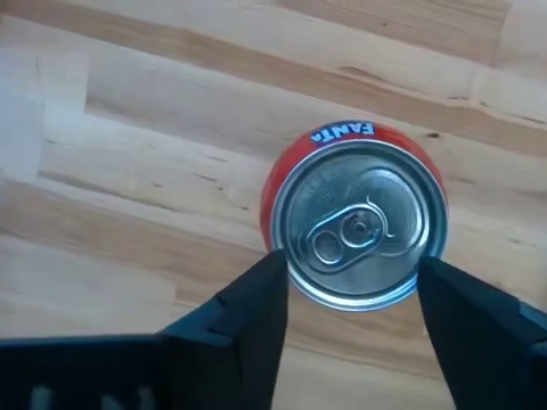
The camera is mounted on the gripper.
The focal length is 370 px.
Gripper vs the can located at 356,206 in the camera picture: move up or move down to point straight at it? Up.
